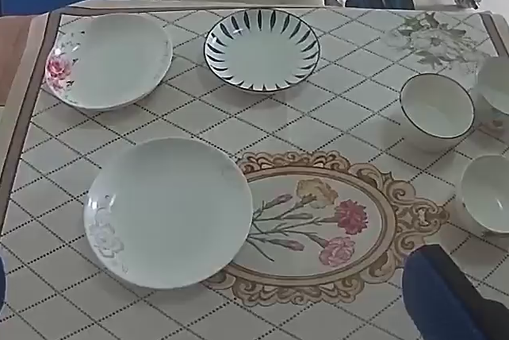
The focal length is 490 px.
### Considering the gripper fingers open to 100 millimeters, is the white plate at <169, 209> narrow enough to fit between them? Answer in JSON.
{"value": false}

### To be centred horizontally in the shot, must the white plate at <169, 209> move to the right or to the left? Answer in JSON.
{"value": "right"}

